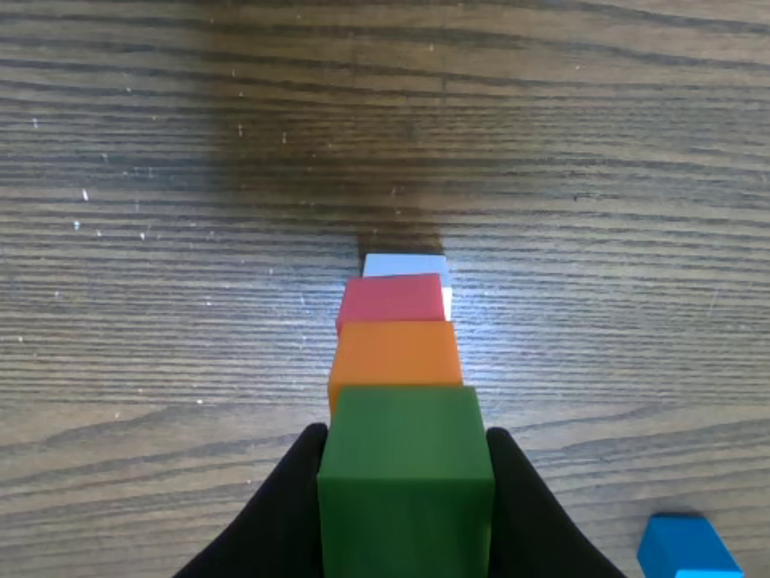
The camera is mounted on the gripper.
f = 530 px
Question: If the aim is to nudge the blue cube at 688,545 so it ends up further from the green cube at 405,466, should the gripper contact the blue cube at 688,545 on its right or left side from the camera's perspective?
Answer: left

Question: Towing the blue cube at 688,545 and the green cube at 405,466 away from the lens together, is the green cube at 405,466 the trailing one?
Answer: yes

Question: Which way would you flick the green cube at 405,466, right or left from the camera's view, to widen its gap to the blue cube at 688,545?
Answer: left

Question: If the camera focused exactly on the green cube at 405,466, would the blue cube at 688,545 be blurred because it lies in front of the focus or behind the focus?
Answer: behind the focus

